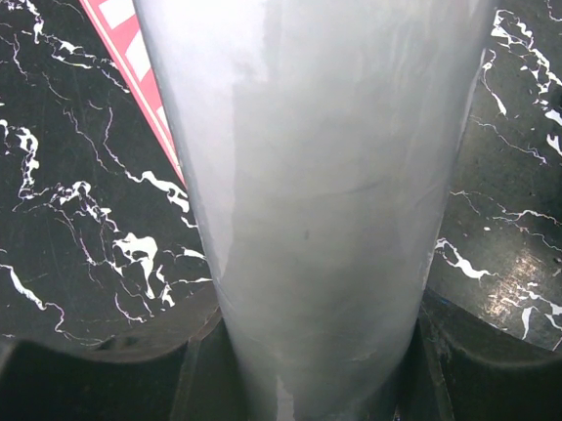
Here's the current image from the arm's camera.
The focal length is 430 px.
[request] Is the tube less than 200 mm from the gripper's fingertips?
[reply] yep
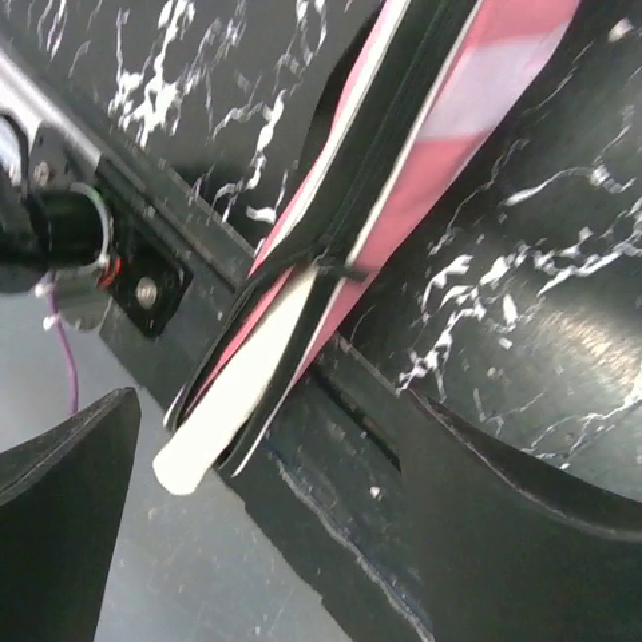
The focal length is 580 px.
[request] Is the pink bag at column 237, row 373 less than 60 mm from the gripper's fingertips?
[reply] nope
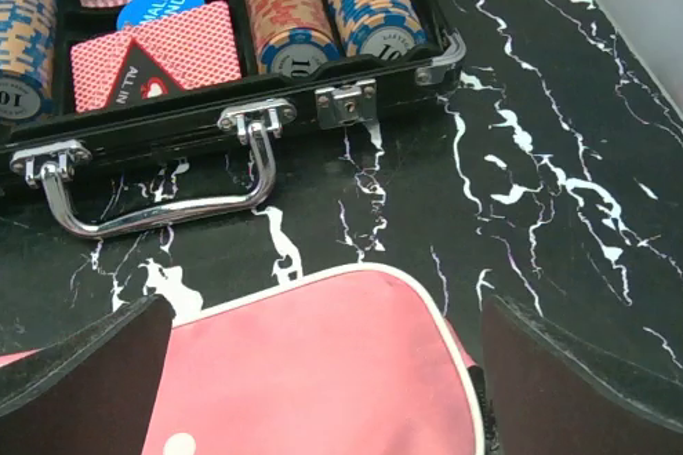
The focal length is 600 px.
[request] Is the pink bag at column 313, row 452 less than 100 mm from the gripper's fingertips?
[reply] yep
